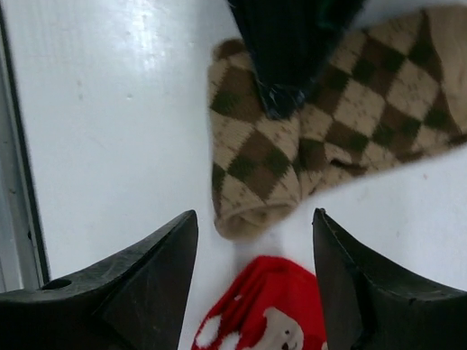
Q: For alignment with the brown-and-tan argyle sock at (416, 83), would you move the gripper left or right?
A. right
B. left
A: A. right
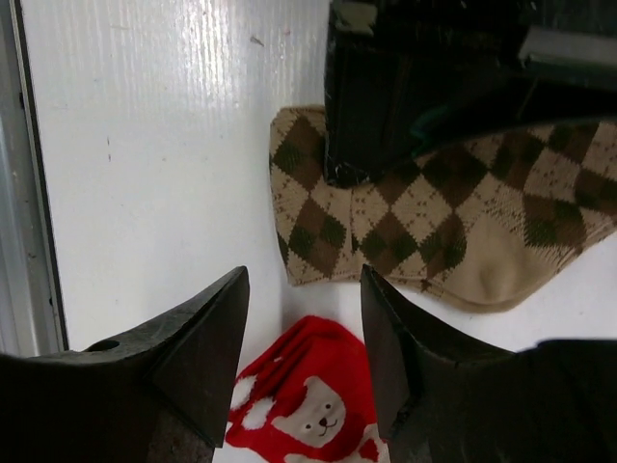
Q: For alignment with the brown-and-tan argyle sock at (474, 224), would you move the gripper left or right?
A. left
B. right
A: B. right
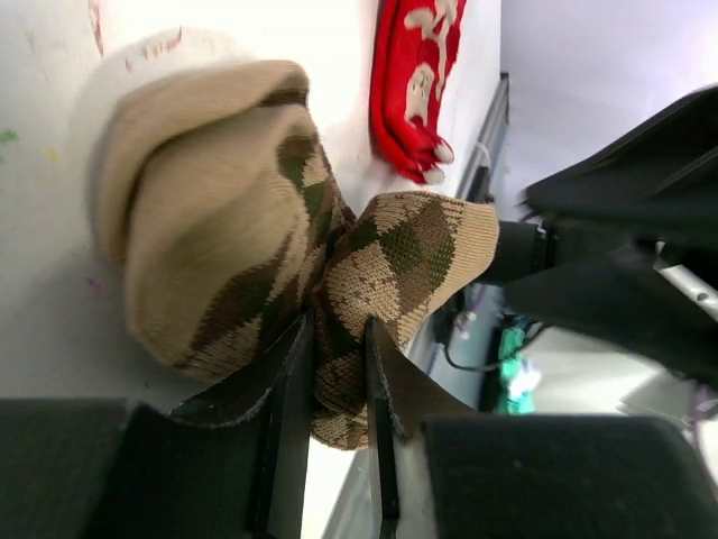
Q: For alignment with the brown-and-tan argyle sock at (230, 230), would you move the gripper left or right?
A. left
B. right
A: A. left
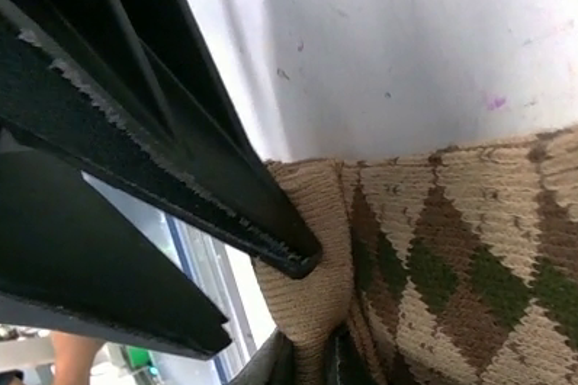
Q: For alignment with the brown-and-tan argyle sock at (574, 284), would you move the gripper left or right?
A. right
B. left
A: A. right
